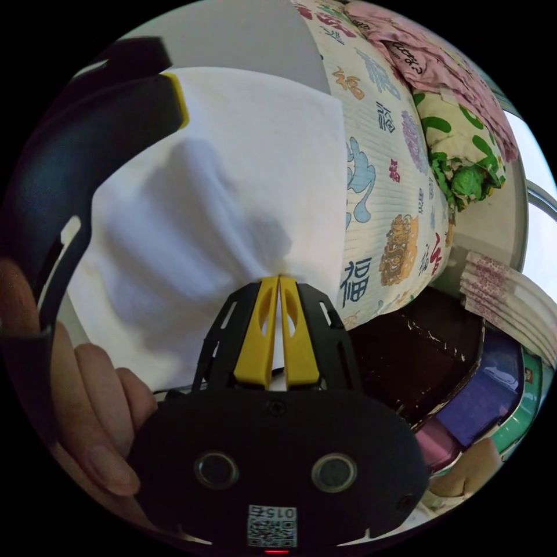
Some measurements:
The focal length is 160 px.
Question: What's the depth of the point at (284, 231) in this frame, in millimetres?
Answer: 116 mm

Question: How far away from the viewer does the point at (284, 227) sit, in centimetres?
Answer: 11.5 cm

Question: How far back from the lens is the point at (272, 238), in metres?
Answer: 0.115 m

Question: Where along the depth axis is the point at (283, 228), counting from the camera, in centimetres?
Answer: 11.4 cm

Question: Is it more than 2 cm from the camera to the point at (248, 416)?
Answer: yes

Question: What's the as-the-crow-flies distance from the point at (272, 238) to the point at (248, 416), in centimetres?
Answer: 10.4 cm

